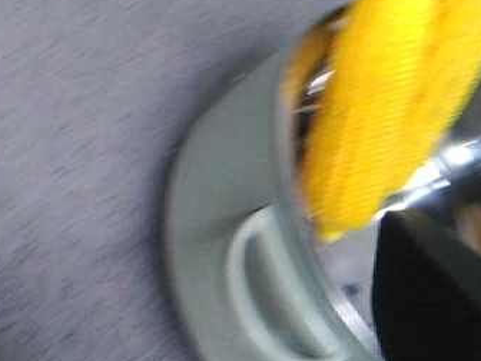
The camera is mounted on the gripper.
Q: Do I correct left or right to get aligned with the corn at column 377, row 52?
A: Right.
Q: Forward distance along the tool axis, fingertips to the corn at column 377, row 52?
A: 24.2cm.
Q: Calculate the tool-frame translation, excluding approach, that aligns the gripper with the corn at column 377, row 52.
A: 11.0cm to the right, 4.6cm down.
